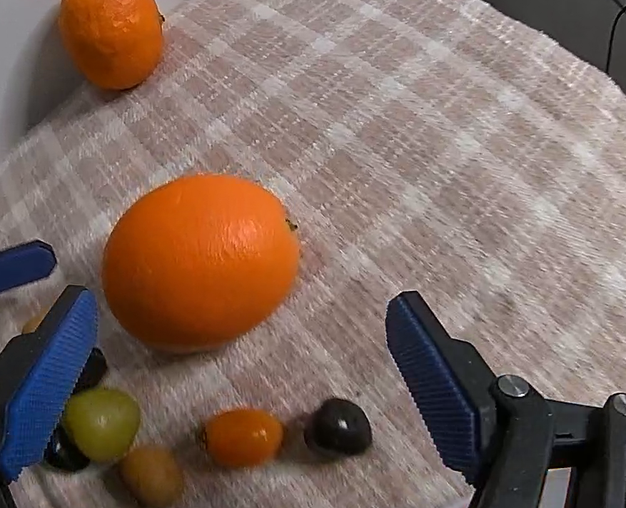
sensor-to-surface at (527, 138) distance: 19 centimeters
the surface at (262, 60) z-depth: 23 centimeters
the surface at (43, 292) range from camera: 20 centimeters
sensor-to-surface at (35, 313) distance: 19 centimeters
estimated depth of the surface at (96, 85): 24 centimeters
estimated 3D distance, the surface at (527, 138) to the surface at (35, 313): 26 centimeters
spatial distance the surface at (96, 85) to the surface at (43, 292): 14 centimeters
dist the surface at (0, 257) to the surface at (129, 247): 7 centimeters
